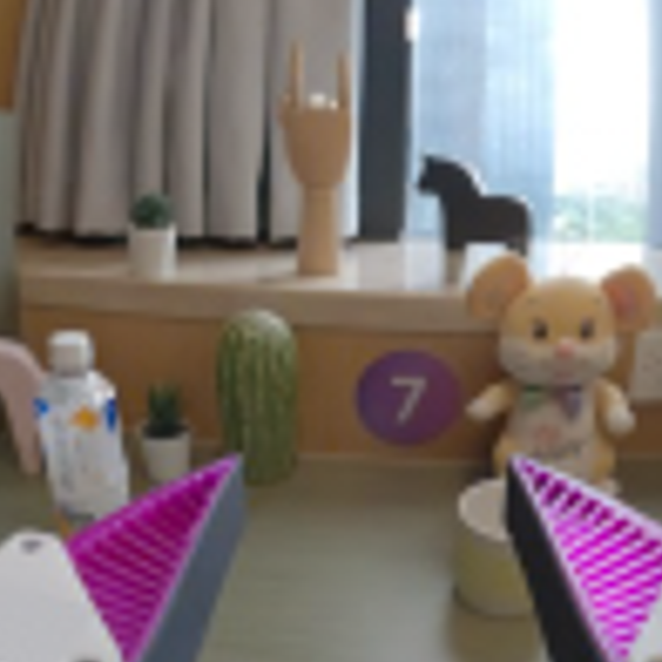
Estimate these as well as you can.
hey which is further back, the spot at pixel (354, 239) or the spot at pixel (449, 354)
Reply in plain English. I think the spot at pixel (354, 239).
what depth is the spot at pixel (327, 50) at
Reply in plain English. The depth is 35.1 in.
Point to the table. (368, 597)
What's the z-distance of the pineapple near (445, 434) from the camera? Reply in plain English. This photo doesn't show any pineapple.
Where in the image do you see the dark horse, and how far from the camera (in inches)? (469, 199), 26.0 in
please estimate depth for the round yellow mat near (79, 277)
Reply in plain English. This image doesn't seem to have a round yellow mat in it.
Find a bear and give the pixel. (557, 361)
